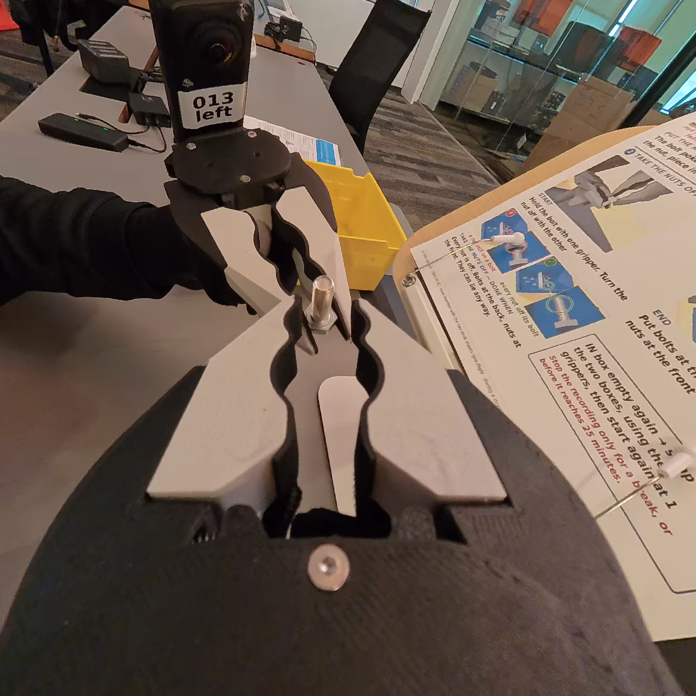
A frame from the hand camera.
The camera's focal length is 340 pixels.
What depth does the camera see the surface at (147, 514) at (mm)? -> 59 mm
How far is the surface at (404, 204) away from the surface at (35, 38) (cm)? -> 215 cm
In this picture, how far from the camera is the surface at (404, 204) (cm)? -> 245 cm
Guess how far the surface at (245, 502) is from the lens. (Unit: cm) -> 7 cm
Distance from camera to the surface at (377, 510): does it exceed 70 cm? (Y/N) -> N
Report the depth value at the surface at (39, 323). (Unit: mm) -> 337 mm
